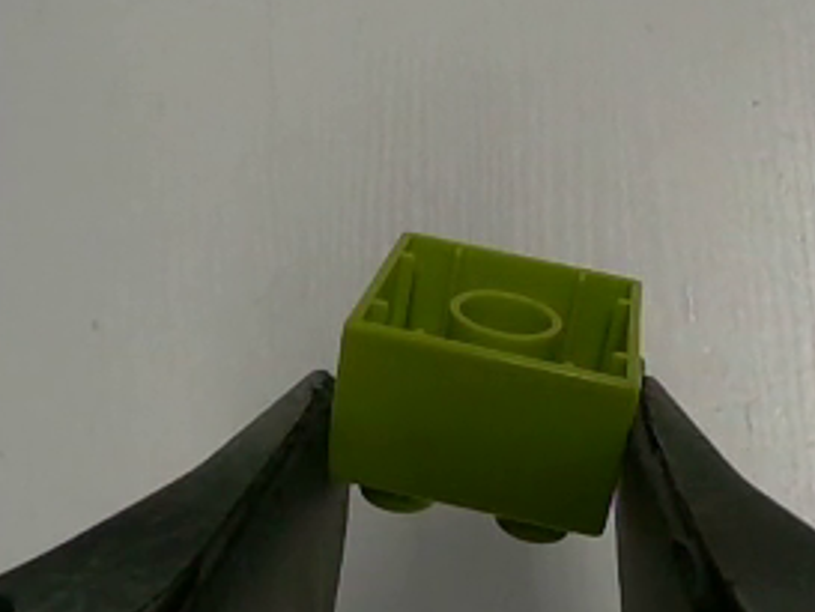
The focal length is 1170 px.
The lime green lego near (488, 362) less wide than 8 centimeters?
Yep.
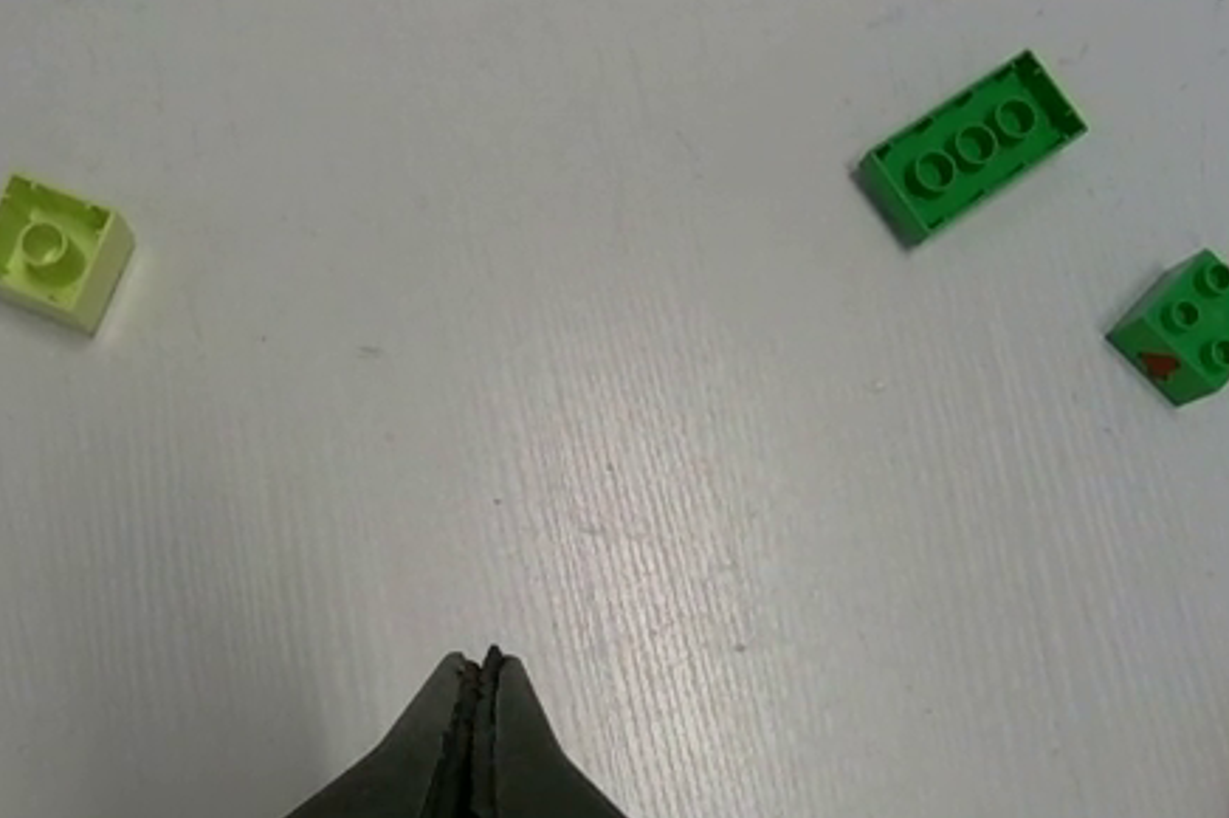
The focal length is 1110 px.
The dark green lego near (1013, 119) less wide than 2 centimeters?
Nope.
